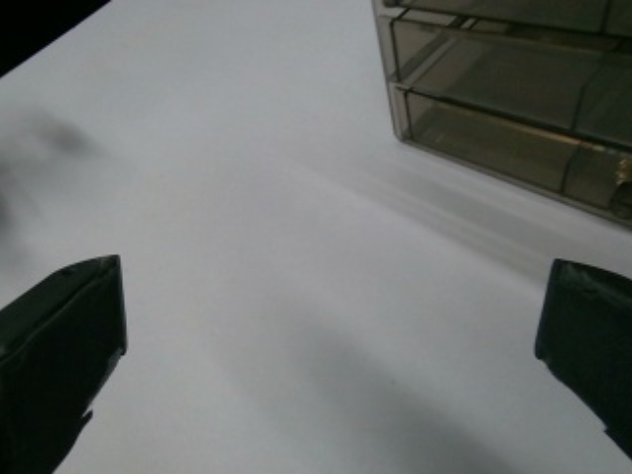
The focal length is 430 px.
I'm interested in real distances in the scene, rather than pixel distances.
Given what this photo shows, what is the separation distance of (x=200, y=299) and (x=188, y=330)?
0.02 metres

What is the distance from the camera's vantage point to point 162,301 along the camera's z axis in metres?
0.21

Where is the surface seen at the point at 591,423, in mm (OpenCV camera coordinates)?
(81, 55, 132)

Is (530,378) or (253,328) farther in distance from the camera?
(253,328)

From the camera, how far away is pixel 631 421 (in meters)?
0.07

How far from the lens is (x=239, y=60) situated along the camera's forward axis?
1.046 feet

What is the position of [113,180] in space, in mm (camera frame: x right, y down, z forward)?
(-136, -38, 279)

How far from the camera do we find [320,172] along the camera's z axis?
0.23 m

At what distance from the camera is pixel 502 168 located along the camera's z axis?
187 mm

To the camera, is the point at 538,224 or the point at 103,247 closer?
the point at 538,224

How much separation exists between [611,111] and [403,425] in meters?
0.12

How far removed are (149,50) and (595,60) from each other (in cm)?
36.3

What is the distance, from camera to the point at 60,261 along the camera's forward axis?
247mm

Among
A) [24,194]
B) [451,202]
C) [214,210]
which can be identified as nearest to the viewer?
[451,202]

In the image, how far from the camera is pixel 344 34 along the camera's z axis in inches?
11.62

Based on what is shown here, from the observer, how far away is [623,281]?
0.08m

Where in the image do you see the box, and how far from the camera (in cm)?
(559,97), 14.3 cm

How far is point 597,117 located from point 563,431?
0.10 m
